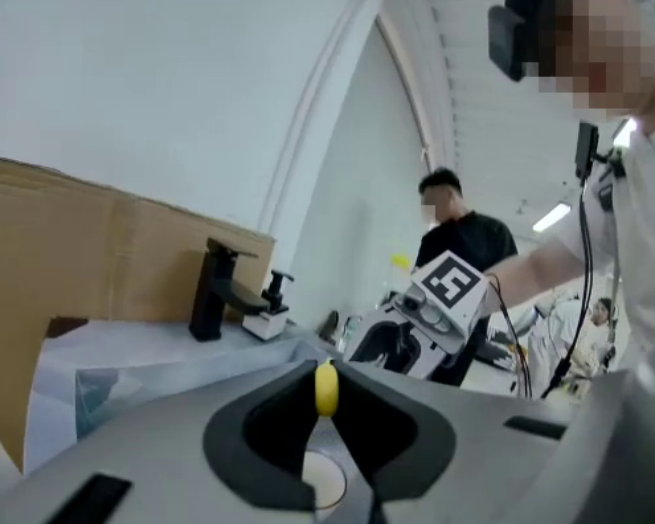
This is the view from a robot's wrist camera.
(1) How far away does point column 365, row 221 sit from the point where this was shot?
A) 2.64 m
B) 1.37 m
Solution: B)
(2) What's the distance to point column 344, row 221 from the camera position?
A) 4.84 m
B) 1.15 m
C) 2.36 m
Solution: B)
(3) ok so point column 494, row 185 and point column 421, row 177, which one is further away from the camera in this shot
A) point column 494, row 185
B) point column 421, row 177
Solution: A)
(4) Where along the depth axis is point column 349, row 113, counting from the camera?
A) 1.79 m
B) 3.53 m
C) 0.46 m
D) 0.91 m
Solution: D)
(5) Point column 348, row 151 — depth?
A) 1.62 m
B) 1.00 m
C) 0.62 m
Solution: B)
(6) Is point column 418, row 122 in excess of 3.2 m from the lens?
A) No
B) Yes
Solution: A)
